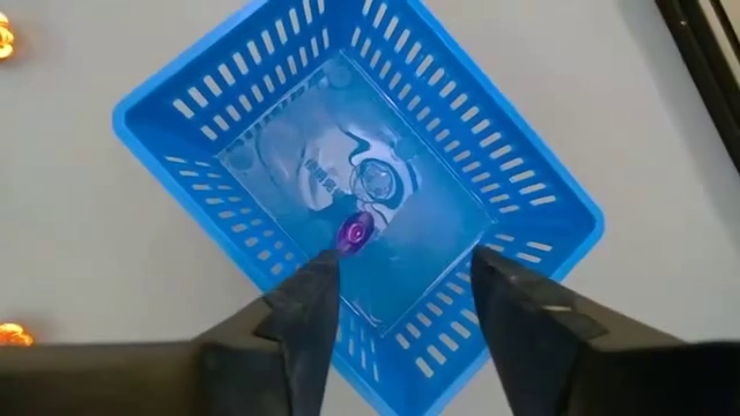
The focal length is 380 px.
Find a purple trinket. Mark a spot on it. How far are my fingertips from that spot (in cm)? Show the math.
Where the fingertips would meet: pixel (405, 271), depth ≈ 10.9 cm
Purple trinket: pixel (355, 232), depth ≈ 18.8 cm
Forward = object depth − fingertip depth = 18.8 − 10.9 = 7.9 cm
Right of the fingertips ≈ -1.7 cm
Down from the fingertips ≈ -0.6 cm
Distance = √(forward² + right² + down²) = √(7.9² + (-1.7)² + (-0.6)²) = 8.1 cm
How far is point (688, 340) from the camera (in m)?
0.219
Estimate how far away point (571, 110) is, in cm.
22.0
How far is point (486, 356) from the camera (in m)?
0.145
